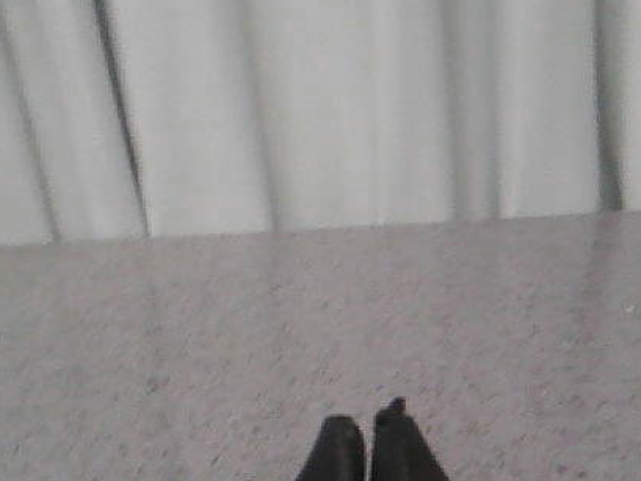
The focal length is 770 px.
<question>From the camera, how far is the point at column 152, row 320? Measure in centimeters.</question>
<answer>50.5 cm or so.</answer>
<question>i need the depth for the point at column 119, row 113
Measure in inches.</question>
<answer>Around 24.4 in.</answer>
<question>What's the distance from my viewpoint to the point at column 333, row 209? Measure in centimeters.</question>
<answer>66.5 cm or so.</answer>
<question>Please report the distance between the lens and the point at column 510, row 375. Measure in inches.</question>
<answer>Approximately 16.5 in.</answer>
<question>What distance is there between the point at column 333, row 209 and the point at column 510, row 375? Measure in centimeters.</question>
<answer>That's roughly 28.1 cm.</answer>
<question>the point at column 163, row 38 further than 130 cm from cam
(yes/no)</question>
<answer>No</answer>
